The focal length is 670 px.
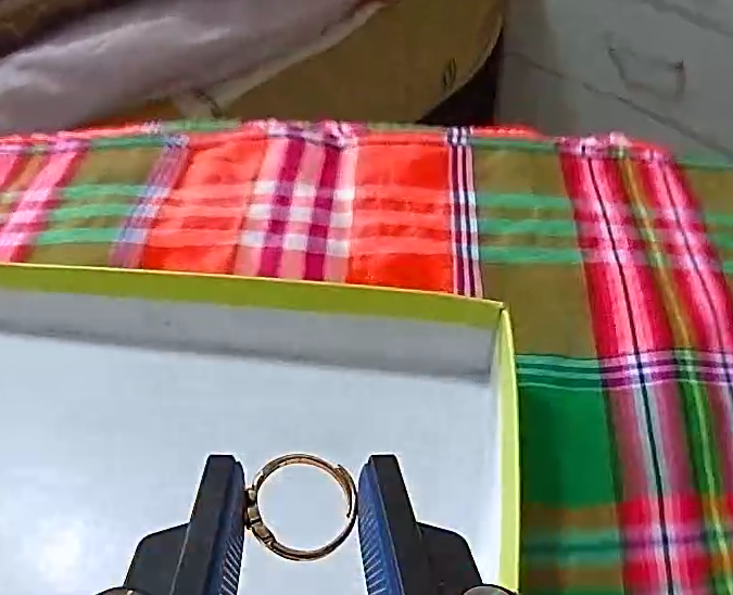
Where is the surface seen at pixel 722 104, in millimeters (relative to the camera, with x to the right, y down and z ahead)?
(414, -220, 671)

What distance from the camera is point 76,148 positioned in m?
0.310

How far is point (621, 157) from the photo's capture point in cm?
30.2

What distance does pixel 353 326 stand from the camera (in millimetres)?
214

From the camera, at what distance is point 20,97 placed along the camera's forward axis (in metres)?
0.447

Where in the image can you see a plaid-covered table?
(680, 406)

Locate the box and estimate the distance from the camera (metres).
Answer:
(169,278), 0.211 metres

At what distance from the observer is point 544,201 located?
0.916 ft

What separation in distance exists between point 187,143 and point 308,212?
0.272ft

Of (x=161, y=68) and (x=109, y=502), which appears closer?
(x=109, y=502)

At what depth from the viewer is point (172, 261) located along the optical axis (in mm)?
253

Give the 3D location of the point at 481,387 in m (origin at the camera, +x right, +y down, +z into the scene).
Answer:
(0.038, 0.029, 0.217)

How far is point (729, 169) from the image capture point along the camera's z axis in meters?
0.303

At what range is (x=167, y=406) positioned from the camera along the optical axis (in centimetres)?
21.2

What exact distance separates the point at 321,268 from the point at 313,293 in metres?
0.045

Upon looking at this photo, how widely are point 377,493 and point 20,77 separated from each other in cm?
47.4

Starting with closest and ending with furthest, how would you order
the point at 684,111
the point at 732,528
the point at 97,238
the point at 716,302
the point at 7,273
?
the point at 732,528
the point at 7,273
the point at 716,302
the point at 97,238
the point at 684,111

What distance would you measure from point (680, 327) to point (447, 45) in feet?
2.071

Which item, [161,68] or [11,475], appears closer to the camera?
[11,475]

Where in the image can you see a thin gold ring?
(302,514)
